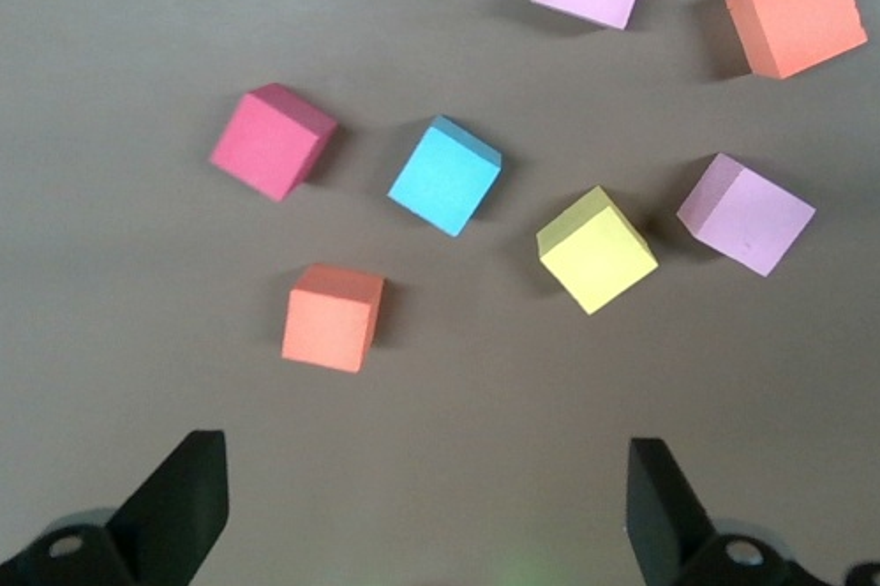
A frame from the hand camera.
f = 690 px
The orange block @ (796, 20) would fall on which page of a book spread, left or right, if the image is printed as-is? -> Right.
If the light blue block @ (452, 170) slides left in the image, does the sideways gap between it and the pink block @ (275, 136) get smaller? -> Yes.
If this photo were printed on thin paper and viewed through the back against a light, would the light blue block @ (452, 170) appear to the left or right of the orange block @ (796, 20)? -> Right.
